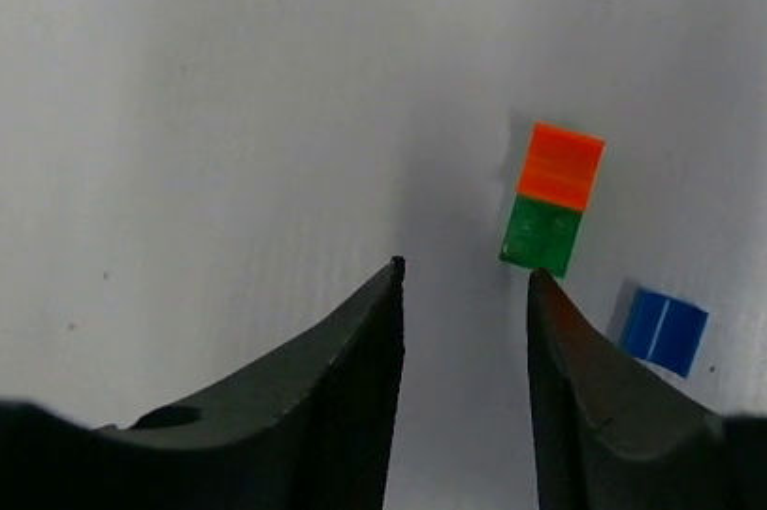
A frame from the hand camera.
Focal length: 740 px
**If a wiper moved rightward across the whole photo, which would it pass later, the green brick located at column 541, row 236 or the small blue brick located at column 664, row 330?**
the small blue brick

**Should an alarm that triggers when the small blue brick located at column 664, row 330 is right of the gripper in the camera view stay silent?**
no

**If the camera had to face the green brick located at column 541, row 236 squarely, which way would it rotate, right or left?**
right

